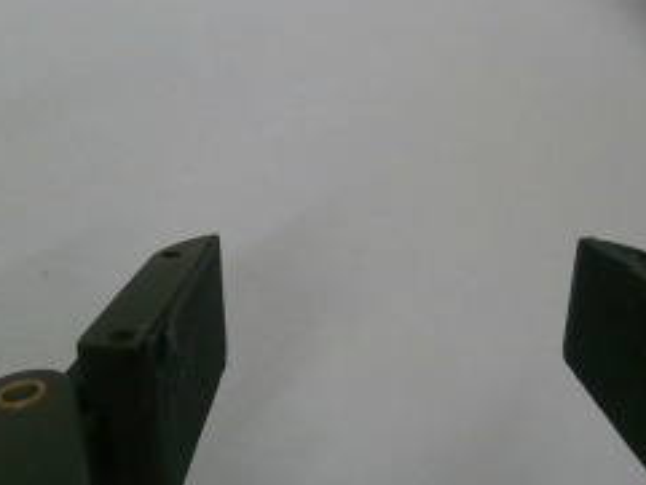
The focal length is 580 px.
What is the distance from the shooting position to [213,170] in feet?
0.598

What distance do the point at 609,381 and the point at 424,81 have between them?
0.548 feet

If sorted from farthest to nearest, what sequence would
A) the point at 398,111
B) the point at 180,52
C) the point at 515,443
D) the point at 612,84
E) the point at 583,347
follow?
the point at 612,84, the point at 398,111, the point at 180,52, the point at 515,443, the point at 583,347

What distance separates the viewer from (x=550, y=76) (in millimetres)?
268

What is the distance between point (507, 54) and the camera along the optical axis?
26.4 centimetres

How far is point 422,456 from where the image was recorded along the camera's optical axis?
0.159 m

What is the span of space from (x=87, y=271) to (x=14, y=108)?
56 millimetres

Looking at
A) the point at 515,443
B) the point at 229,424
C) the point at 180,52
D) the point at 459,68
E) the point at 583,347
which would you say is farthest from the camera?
the point at 459,68

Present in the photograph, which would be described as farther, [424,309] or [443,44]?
[443,44]

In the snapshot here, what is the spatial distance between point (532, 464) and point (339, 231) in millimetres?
92

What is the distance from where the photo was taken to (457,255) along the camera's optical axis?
0.198 metres

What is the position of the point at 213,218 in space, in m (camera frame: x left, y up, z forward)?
(0.033, 0.007, 0.174)

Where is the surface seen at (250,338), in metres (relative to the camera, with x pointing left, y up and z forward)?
(0.020, -0.027, 0.160)

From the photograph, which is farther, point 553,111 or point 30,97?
point 553,111

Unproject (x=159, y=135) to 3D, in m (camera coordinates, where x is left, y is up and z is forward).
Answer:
(0.050, 0.033, 0.182)

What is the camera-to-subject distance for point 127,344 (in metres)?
0.069

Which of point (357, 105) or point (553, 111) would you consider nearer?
point (357, 105)

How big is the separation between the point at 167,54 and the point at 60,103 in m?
0.041

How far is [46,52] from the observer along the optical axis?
18.2 centimetres

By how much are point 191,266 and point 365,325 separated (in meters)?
0.092

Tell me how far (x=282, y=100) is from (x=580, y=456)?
0.153m

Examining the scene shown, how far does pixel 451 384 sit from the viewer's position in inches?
6.83

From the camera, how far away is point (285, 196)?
0.186 meters
